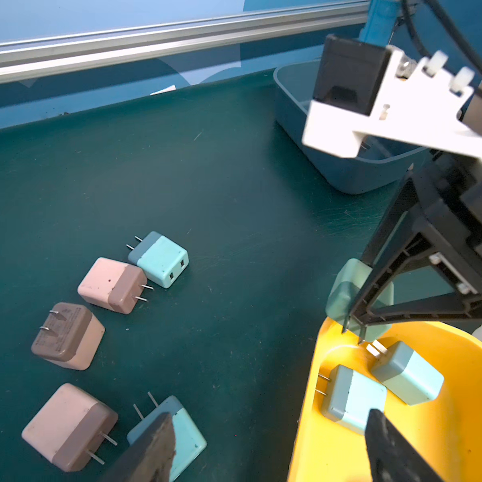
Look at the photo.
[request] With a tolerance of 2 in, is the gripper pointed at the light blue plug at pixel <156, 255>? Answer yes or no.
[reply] No.
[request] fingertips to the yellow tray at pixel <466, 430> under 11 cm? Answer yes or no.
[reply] No.
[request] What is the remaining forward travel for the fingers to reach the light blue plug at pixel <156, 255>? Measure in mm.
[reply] 173 mm.
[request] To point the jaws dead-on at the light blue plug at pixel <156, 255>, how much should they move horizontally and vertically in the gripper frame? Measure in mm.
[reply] 112 mm to the left / 31 mm down.
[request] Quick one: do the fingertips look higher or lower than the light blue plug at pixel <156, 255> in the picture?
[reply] Lower.
